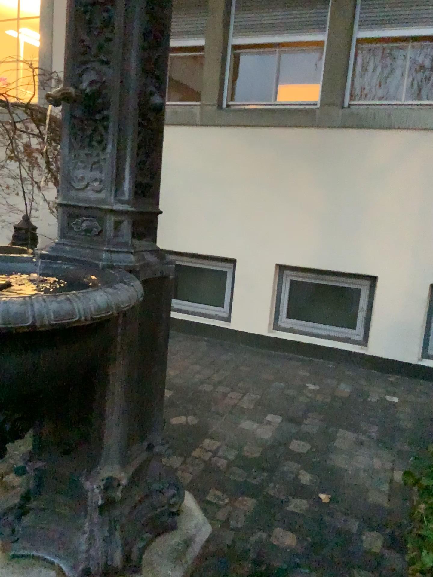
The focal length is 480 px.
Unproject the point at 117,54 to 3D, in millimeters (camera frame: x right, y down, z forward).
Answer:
(-265, -616, 1289)

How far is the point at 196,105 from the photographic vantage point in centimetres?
387

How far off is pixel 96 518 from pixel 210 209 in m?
2.80

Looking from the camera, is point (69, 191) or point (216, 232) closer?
point (69, 191)

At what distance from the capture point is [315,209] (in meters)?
3.57

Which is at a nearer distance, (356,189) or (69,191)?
(69,191)

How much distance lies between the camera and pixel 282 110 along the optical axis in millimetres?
3586

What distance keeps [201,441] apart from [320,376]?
1232mm

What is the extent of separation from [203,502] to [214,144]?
2746 millimetres

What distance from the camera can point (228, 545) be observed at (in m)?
1.70

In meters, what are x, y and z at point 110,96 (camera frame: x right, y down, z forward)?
(-0.29, -0.51, 1.30)

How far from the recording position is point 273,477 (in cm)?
212

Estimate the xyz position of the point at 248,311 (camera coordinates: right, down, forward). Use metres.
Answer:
(0.26, 0.23, 3.87)

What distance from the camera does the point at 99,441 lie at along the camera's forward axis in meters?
1.42

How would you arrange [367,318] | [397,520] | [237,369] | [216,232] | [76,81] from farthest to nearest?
[216,232] > [367,318] > [237,369] > [397,520] > [76,81]

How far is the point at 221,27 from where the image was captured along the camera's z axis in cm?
369

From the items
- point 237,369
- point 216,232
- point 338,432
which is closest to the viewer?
point 338,432

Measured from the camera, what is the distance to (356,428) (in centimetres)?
261

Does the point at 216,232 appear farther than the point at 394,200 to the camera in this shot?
Yes

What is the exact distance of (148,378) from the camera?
5.10 feet

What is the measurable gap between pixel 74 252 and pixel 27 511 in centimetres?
85

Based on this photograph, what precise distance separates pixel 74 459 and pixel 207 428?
1.15 m

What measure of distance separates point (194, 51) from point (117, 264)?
3.20 metres
